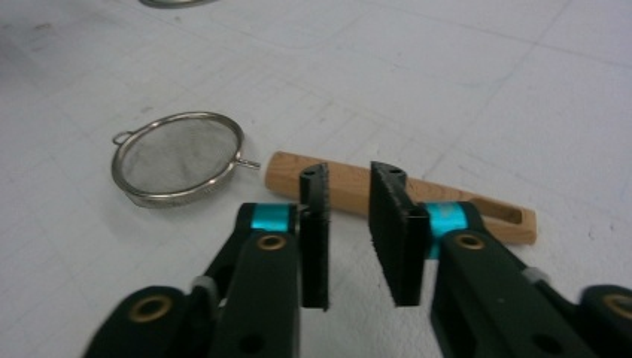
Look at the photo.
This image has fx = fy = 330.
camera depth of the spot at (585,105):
184 mm
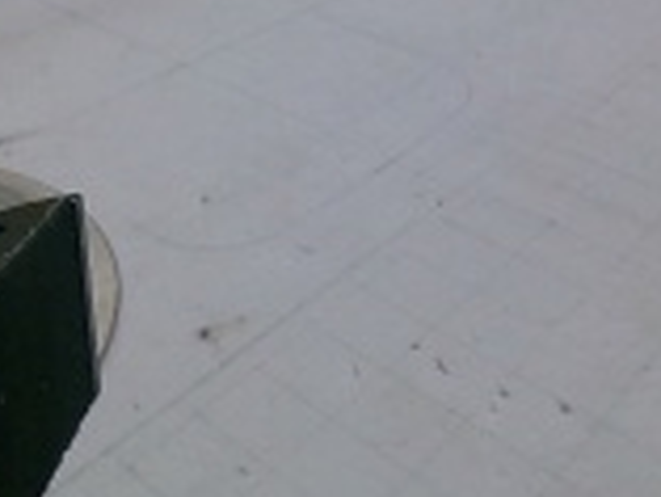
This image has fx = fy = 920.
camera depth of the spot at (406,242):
269 mm
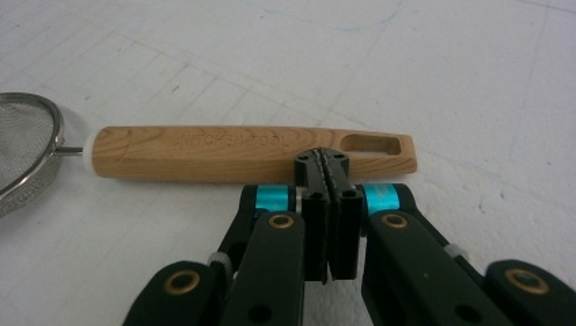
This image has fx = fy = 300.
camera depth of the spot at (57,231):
112 mm
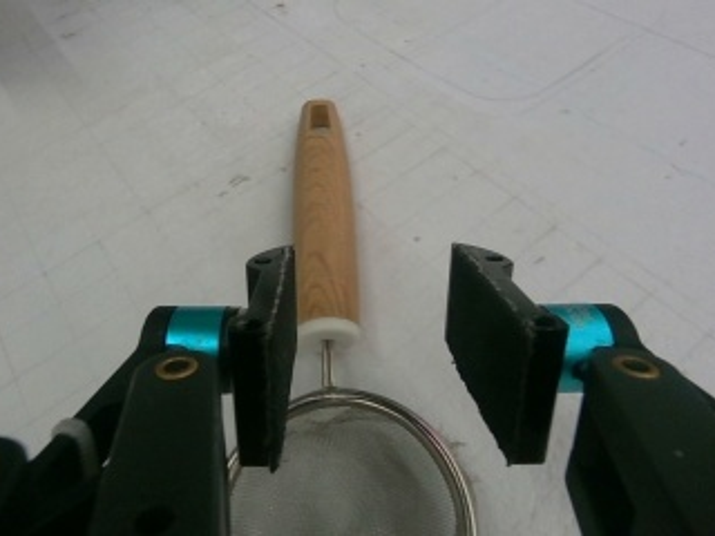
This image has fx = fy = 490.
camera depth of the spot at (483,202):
198 mm
